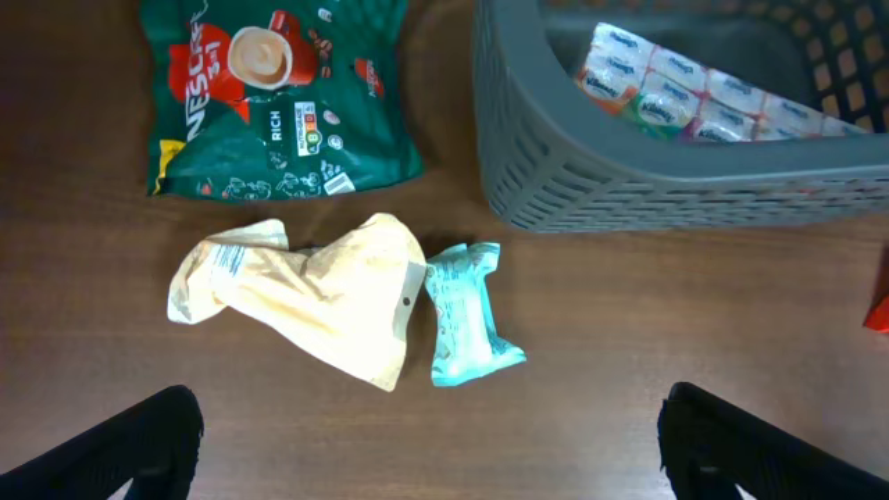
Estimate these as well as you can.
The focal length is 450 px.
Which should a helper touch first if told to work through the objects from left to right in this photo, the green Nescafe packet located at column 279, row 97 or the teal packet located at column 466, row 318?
the green Nescafe packet
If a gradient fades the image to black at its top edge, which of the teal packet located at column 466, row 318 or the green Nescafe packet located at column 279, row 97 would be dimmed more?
the green Nescafe packet
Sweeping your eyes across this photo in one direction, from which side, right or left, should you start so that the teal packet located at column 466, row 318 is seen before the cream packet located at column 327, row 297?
right
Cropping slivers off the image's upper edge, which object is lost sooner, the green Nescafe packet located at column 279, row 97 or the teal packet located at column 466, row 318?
the green Nescafe packet
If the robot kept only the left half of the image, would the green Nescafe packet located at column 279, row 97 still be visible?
yes
